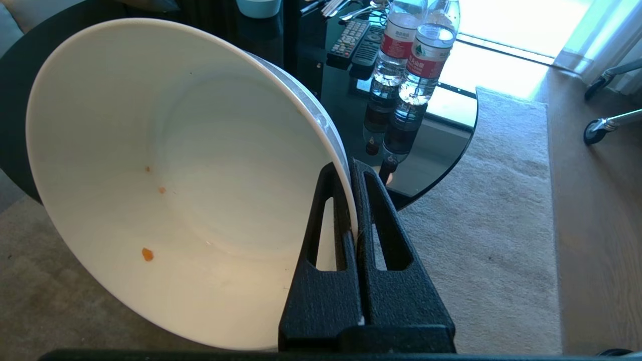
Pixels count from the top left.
Looking at this photo, is point <558, 128> or point <50, 277> farther from where the picture was taken? -> point <558, 128>
Kindly provide the distance between point <50, 277> and point <444, 133>. Measure in cm. Number only. -> 95.4
Range to point <569, 171>, in cm? Number only. -> 117.4
